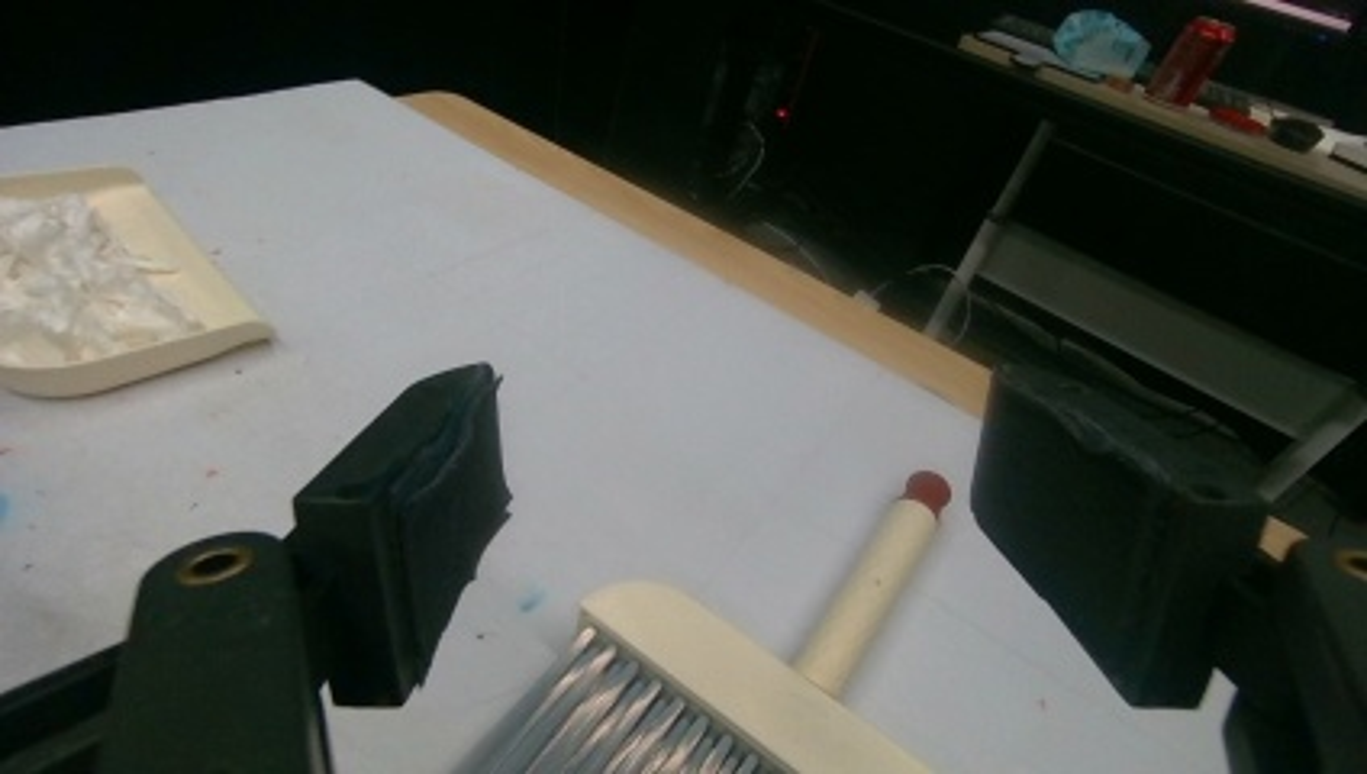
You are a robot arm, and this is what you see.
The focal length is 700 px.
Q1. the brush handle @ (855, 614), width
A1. Around 0.020 meters

